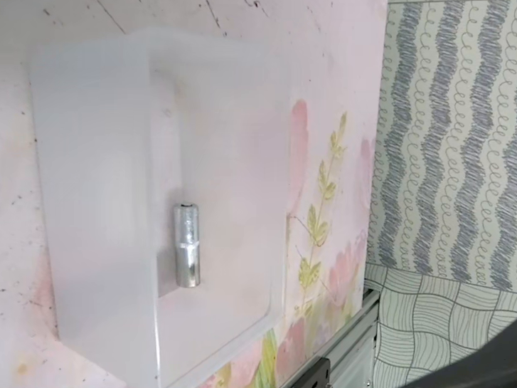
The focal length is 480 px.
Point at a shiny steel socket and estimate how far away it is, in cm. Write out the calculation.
Position in the image: (187, 211)
Edge pixels: (185, 203), (189, 287)
Size in pixels = √((189 - 185)² + (287 - 203)²) = 84 px
True size ≈ 5.0 cm
Distance from the camera = focal length · true size / size in pixels = 480 · 5.0 / 84 = 28.6 cm
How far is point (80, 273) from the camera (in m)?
0.213
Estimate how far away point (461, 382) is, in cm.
11.6
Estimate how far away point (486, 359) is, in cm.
12.3
